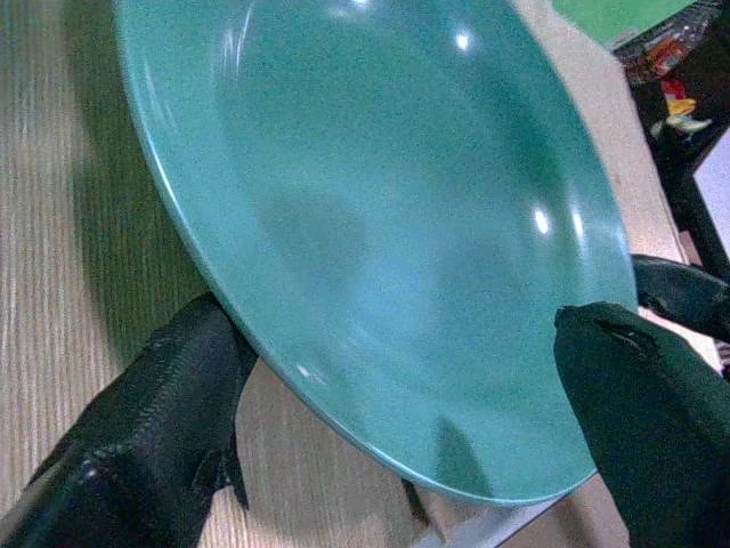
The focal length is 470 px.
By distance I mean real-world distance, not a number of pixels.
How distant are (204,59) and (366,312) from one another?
0.078 meters

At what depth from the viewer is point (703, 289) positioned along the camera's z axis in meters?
0.233

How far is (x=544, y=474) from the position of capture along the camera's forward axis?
0.123 m

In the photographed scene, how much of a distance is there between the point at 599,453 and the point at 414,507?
0.243 ft

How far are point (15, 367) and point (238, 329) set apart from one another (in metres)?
0.050

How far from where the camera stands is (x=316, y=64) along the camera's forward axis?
15.2cm

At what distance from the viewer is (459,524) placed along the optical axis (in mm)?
148

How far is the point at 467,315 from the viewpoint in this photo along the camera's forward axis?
6.33 inches

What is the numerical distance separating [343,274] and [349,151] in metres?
0.044

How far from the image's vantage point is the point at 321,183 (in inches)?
5.39

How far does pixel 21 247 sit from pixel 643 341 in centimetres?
12.4

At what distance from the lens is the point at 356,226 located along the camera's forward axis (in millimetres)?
140

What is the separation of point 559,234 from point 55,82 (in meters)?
0.199

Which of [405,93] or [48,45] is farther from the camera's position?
[405,93]

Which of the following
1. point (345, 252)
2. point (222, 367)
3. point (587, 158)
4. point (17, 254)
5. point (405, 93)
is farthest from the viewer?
point (587, 158)

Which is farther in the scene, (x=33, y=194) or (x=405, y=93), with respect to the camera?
(x=405, y=93)

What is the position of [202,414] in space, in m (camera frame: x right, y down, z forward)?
(-0.026, 0.022, 0.072)

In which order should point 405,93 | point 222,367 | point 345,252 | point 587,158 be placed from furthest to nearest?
point 587,158
point 405,93
point 345,252
point 222,367

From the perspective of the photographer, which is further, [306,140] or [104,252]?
[306,140]

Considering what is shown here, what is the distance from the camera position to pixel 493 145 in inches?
8.45

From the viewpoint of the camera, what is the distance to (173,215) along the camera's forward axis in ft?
0.261

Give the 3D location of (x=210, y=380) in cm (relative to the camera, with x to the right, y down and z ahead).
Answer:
(-2.5, 1.7, 7.4)

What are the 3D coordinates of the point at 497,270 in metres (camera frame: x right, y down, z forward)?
(0.052, -0.001, 0.187)
